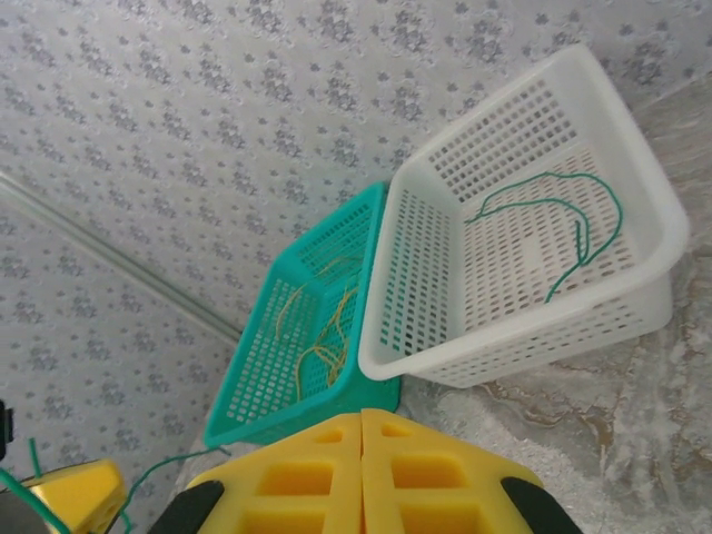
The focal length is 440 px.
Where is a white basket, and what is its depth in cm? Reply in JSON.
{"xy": [458, 316], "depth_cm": 47.8}
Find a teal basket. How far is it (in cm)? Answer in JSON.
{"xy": [347, 245], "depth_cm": 69.7}
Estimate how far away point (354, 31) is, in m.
0.505
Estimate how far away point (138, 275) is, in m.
0.905
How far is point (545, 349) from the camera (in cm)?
33.7
